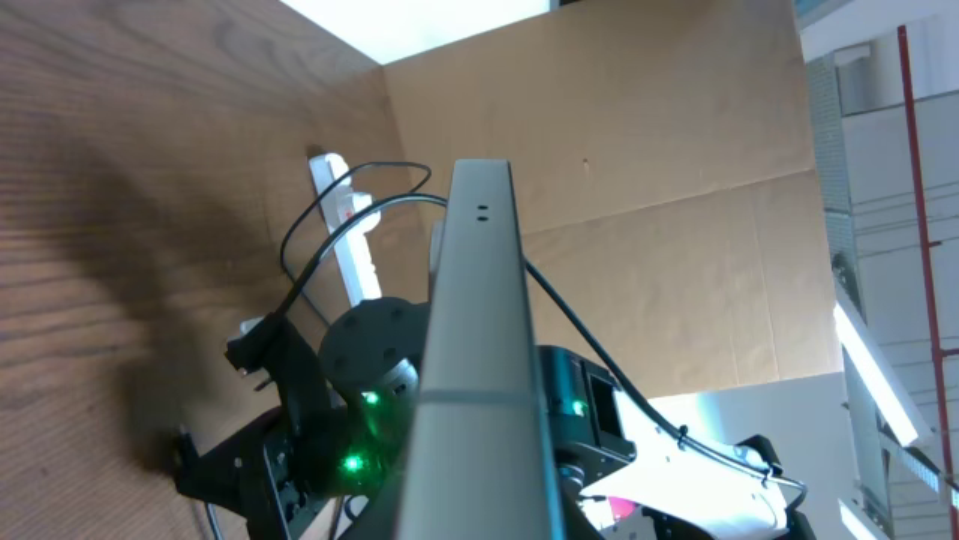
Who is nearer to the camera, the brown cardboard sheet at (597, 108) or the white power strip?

Closer: the white power strip

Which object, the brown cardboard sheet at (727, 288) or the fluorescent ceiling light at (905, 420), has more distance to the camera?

The fluorescent ceiling light lies farther out.

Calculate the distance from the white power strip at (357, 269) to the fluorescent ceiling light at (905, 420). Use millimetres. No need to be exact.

Roughly 3065 mm.

